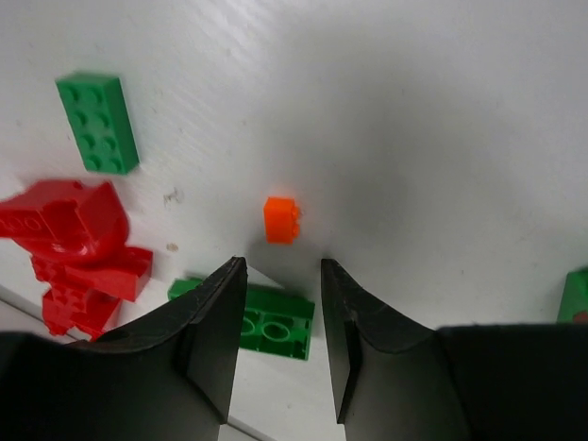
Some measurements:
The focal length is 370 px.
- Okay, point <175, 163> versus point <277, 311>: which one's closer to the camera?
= point <175, 163>
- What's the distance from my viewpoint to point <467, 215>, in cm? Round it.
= 12
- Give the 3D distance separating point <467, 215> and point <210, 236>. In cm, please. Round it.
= 10
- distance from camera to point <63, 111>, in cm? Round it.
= 13
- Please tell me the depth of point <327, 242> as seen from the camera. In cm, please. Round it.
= 14
